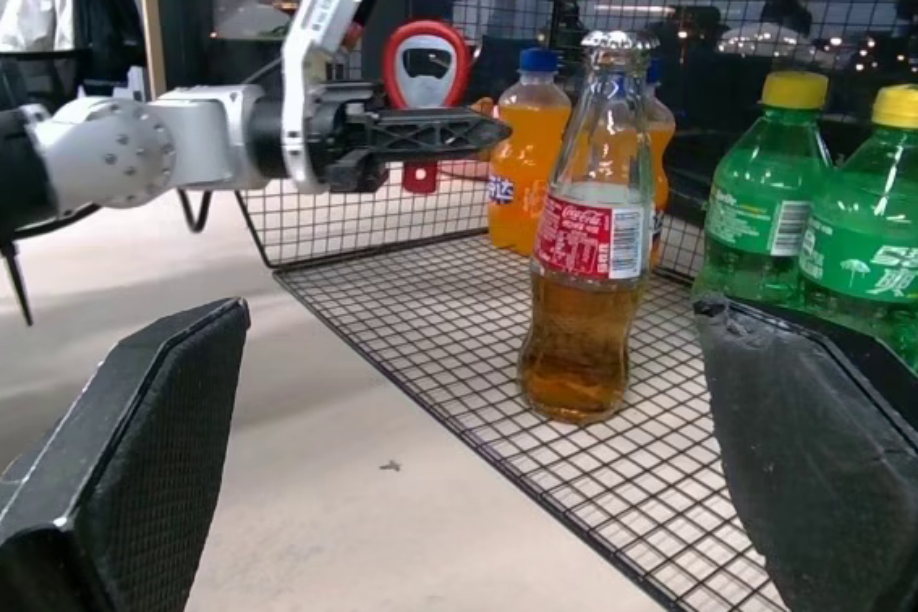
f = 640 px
**Question:** Check the length of the bottle at (x=590, y=263). Give it in centimetres. Just the number.
**Answer:** 17.5

**Question:** Give me the width of the bottle at (x=590, y=263), please. Give it in centimetres. Just the number.
**Answer:** 4.7

**Question:** How far away does the bottle at (x=590, y=263) sit from the point where this was shot (centimetres)? Just the number.
**Answer:** 28.0

